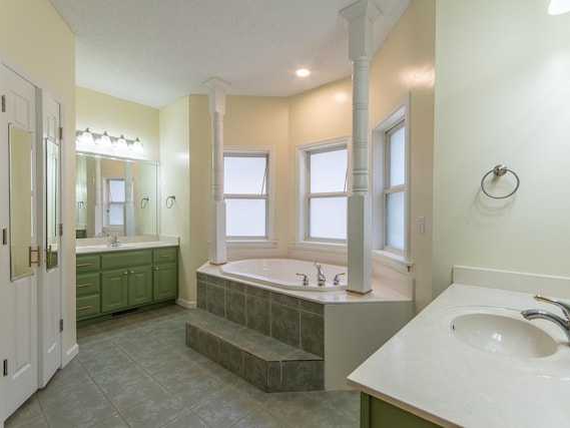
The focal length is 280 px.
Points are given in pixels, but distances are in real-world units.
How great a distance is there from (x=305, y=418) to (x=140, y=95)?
395cm

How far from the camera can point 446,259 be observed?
5.54 feet

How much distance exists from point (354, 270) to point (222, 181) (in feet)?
6.32

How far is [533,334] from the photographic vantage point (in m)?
1.10

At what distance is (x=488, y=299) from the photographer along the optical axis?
4.56 ft

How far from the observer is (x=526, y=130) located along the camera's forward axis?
1515 millimetres

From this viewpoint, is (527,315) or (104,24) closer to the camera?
(527,315)

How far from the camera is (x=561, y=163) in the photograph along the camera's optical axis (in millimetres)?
1455

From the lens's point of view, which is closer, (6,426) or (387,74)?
(6,426)

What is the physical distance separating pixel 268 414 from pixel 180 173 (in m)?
3.01

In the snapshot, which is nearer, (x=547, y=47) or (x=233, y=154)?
(x=547, y=47)

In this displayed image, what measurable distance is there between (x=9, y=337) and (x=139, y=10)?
7.82 ft

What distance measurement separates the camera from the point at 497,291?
1514 mm

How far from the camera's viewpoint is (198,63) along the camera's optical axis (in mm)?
2928

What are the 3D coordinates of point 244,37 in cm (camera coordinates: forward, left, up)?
(248, 35, 154)

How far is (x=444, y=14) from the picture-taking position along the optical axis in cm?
168

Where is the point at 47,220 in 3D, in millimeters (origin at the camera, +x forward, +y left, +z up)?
(2069, 1717, -43)

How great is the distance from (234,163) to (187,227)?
105 cm

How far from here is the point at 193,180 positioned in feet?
12.2

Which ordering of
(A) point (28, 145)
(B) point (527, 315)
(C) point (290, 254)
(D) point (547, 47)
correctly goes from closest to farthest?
1. (B) point (527, 315)
2. (D) point (547, 47)
3. (A) point (28, 145)
4. (C) point (290, 254)

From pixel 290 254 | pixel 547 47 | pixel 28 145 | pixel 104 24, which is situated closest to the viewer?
pixel 547 47

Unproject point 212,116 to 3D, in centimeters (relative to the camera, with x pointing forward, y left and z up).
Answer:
(335, 85, 115)

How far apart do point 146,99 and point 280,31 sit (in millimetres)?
2335
